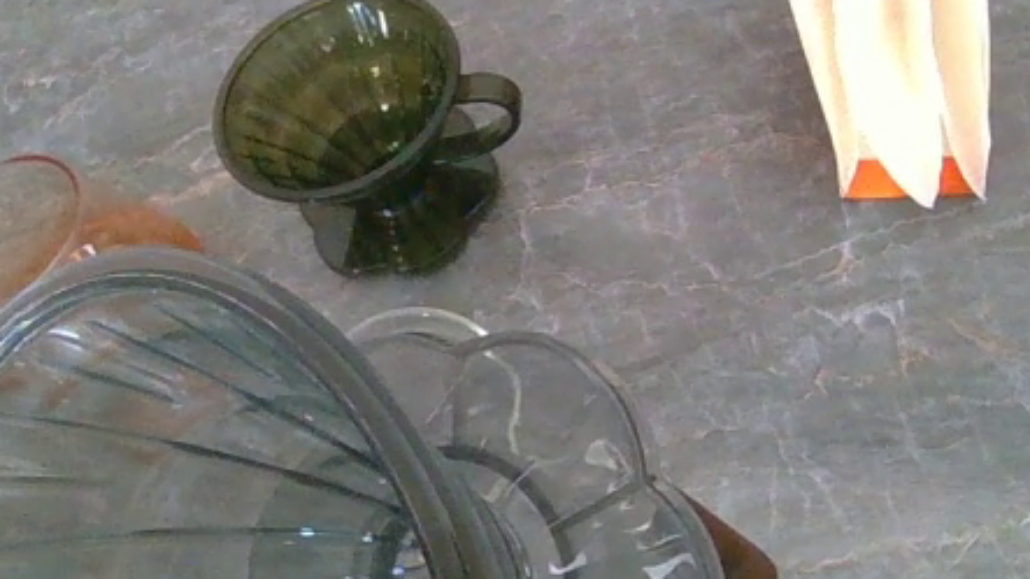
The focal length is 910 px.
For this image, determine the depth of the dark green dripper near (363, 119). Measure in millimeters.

~409 millimeters.

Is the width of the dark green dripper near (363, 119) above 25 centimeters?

No.

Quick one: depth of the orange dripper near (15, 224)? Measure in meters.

~0.372 meters.

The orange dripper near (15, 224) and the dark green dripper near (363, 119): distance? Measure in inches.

~6.0 inches.

